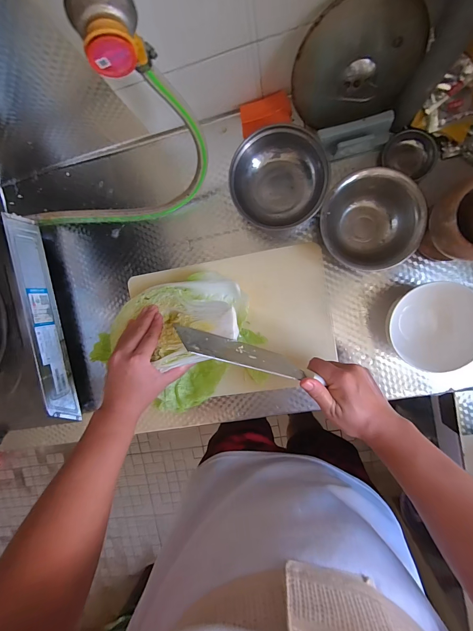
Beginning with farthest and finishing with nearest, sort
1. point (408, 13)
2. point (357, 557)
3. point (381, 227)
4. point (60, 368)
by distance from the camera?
1. point (60, 368)
2. point (381, 227)
3. point (408, 13)
4. point (357, 557)

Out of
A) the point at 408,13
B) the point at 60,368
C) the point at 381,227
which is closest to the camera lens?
the point at 408,13

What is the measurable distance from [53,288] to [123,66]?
1.398 feet

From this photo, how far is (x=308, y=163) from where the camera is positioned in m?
0.449

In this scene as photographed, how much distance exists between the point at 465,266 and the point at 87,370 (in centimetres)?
69.1

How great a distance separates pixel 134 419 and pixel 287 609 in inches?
10.51

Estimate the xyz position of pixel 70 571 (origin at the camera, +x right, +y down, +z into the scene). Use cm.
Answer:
(-16.5, 25.4, 29.7)

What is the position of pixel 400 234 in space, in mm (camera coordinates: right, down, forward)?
(247, -122, 449)

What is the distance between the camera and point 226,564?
0.285 meters

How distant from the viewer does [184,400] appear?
484mm

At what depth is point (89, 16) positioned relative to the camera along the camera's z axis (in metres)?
0.205

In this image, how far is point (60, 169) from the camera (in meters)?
0.541

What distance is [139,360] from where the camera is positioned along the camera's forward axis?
416mm

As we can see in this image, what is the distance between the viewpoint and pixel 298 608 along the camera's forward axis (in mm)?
224

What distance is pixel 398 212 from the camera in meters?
0.446

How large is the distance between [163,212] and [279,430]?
1.047 meters

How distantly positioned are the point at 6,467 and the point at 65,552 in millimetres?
1567

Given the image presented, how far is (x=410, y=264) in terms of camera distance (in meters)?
0.477

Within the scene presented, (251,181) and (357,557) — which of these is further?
(251,181)

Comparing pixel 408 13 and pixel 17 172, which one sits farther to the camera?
pixel 17 172

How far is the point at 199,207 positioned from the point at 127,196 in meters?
0.134

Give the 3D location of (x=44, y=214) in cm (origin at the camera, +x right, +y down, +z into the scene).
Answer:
(-35.2, -18.5, 54.8)

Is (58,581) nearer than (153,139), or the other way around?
(58,581)
